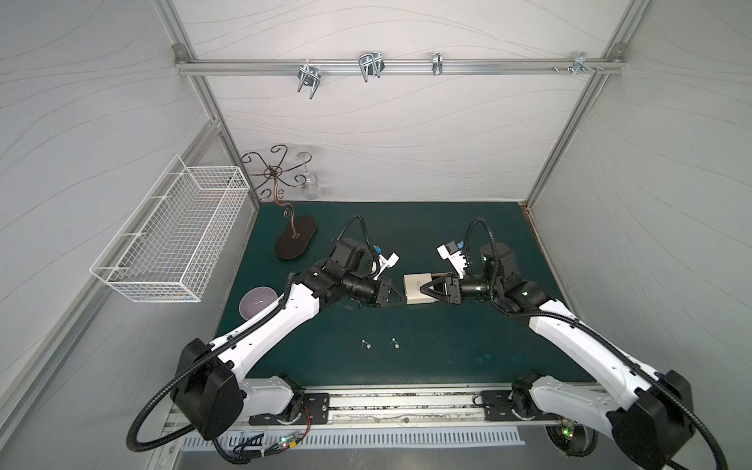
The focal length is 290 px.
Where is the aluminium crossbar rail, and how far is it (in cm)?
(182, 66), 78.3 cm
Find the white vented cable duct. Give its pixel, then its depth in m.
(328, 438), 0.710 m
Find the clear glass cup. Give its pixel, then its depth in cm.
(310, 188), 101.7 cm
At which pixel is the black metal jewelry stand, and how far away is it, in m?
(288, 246), 1.073 m
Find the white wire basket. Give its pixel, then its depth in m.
(167, 250), 0.692 m
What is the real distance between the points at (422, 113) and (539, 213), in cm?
70.0
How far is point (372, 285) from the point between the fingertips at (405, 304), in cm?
11.1
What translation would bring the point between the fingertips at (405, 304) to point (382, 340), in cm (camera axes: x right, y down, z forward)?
-6.0, 14.8, 14.9
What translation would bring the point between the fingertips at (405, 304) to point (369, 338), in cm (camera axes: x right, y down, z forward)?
-9.8, 14.3, 15.0
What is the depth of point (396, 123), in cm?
100.1
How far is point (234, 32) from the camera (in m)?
0.782
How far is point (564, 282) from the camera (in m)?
1.052
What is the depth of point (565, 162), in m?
1.059
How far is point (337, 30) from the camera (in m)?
0.781
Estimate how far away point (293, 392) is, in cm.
64.2
